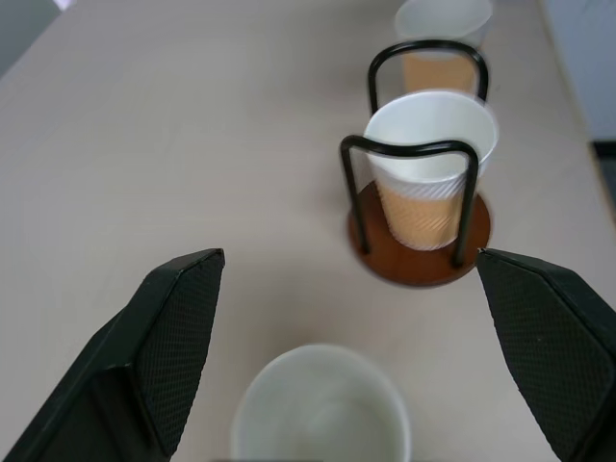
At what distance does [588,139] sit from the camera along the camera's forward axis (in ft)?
1.002

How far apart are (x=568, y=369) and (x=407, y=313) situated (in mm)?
196

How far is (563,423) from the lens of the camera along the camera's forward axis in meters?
0.068

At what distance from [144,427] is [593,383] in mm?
75

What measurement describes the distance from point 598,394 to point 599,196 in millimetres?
277

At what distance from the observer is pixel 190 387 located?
0.078 metres

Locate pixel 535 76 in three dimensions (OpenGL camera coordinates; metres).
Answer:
(0.213, 0.147, -0.352)

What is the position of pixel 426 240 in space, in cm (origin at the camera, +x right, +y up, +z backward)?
(8.0, -0.5, -25.7)

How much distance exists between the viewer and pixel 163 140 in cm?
41.4

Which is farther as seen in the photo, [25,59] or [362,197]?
[25,59]

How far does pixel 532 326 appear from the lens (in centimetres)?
7.8

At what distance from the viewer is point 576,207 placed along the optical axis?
274mm

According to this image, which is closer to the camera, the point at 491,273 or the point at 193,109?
the point at 491,273

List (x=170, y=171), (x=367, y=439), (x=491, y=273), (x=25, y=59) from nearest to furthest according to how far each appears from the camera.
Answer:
(x=491, y=273) → (x=367, y=439) → (x=170, y=171) → (x=25, y=59)

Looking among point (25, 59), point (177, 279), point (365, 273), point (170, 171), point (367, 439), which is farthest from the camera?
point (25, 59)

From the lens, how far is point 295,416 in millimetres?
225

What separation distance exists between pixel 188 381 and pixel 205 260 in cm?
2.7

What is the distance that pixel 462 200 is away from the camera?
0.217 meters

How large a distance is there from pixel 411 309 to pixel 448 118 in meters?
0.127

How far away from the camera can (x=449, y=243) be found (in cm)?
26.6

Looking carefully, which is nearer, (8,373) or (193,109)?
(8,373)

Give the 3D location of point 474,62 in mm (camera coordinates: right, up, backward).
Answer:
(97, 100, -221)
